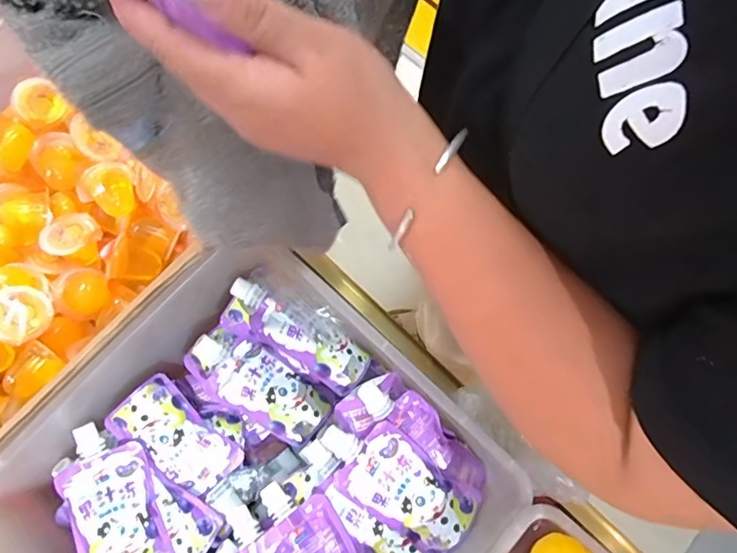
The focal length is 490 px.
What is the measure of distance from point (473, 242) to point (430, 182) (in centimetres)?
3.2

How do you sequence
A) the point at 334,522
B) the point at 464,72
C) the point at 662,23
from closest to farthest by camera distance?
the point at 662,23
the point at 464,72
the point at 334,522

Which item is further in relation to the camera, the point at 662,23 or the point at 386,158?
the point at 386,158

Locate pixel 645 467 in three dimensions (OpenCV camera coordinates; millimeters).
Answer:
(114, 78, 200)

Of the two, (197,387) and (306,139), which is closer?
(306,139)

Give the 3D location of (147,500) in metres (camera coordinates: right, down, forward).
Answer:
(-0.175, 0.177, 0.386)

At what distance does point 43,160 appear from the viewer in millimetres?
448

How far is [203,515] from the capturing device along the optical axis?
0.391 m

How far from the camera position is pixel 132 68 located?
230 millimetres

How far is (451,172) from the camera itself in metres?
0.214

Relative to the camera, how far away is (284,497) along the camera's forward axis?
1.259 ft

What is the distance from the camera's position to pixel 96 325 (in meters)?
0.439

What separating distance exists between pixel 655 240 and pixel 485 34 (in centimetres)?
12.9

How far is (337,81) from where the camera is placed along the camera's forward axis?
0.640 ft

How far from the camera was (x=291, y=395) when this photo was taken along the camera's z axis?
417mm

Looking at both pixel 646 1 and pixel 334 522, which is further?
pixel 334 522

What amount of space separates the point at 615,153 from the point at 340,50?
0.360 feet

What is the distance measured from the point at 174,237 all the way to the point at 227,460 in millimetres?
206

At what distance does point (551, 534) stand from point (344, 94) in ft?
1.012

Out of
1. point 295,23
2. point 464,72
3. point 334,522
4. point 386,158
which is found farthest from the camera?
point 334,522

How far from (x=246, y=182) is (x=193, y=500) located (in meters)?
0.272

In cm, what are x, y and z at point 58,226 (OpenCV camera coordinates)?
(-27.8, -4.5, 43.8)

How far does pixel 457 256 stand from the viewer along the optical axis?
21.7 centimetres
